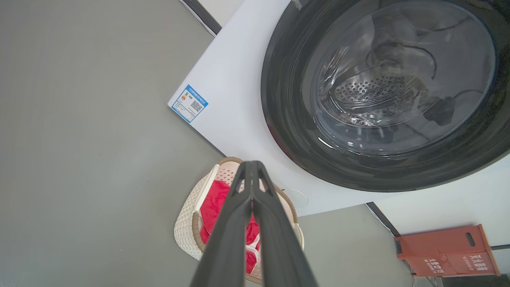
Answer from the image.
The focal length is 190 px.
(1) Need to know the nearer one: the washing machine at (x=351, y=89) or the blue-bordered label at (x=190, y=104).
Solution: The washing machine.
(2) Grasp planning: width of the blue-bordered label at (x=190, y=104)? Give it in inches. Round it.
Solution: About 3 in.
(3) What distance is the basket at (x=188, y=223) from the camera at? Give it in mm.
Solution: About 380 mm.
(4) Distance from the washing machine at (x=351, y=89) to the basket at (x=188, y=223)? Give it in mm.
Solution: About 439 mm.
